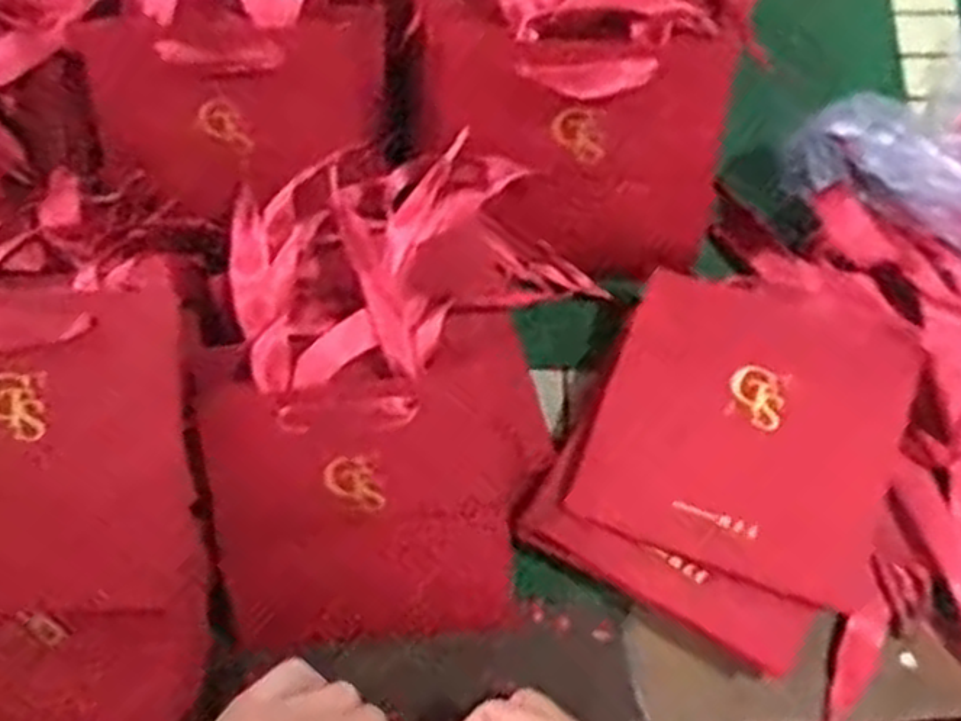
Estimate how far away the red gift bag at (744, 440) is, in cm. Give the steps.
Edges: (604, 379), (890, 477)
Real span ~ 15.1 cm
Span in pixels = sqrt((890 - 604)**2 + (477 - 379)**2) = 302 px
Focal length ~ 1030 px
Depth = focal length * real span / span in pixels = 1030 * 15.1 / 302 = 51.5 cm
